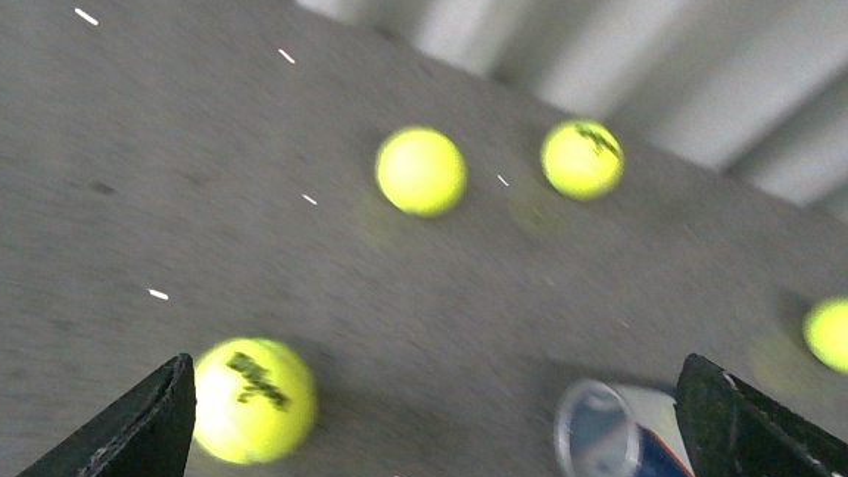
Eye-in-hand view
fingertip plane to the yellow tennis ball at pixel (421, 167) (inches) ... 13.9
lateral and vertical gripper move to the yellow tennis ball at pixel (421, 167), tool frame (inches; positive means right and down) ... (1.1, 3.9)
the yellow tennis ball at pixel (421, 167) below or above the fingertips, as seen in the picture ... above
